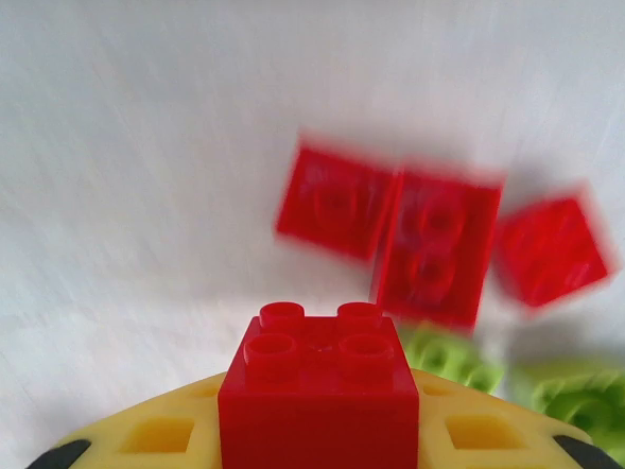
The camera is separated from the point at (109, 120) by 151mm.
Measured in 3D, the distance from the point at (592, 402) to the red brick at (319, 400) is 115mm.
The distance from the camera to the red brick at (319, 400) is 62mm.
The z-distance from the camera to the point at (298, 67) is 148mm.
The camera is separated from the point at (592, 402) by 130mm.
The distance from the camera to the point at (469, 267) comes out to 129mm.
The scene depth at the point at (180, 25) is 149mm.
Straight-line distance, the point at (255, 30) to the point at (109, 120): 62mm.
